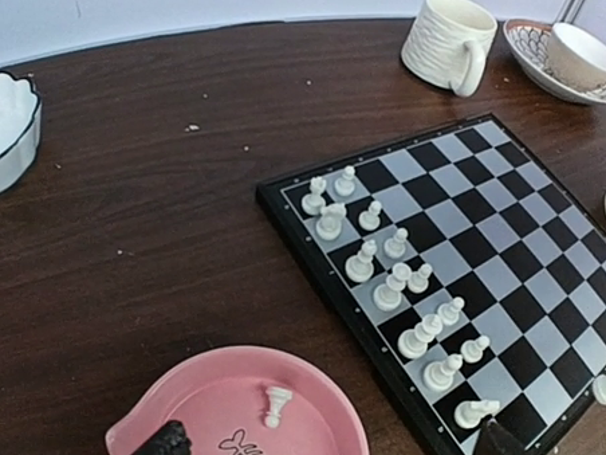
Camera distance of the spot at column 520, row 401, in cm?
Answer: approx. 26.5 centimetres
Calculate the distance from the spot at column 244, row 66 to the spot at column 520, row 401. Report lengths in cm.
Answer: approx. 41.2 centimetres
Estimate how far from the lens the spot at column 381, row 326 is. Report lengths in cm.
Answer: approx. 28.8 centimetres
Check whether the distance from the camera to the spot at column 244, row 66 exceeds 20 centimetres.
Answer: yes
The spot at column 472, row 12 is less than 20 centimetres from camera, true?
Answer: no
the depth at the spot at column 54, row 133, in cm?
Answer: approx. 37.2 centimetres
